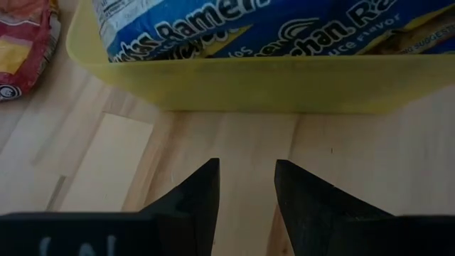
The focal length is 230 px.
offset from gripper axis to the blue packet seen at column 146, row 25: 4.2 cm left and 6.3 cm up
